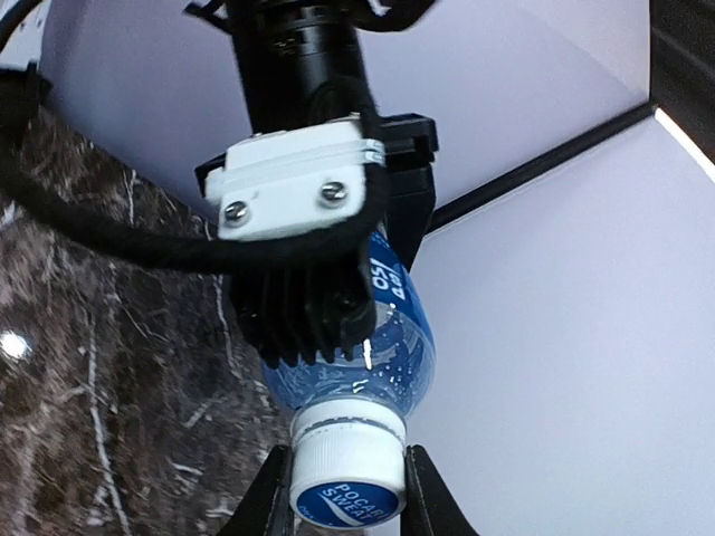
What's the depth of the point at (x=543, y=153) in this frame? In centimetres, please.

I'd say 74.6 centimetres.

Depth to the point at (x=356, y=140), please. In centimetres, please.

10.0 centimetres.

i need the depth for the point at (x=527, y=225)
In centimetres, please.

Around 73.6 centimetres.

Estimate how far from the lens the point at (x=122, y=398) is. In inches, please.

Depth: 14.0 inches.

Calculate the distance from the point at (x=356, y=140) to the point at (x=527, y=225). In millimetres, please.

That's roughly 741 millimetres.

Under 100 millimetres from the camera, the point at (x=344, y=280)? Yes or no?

Yes.

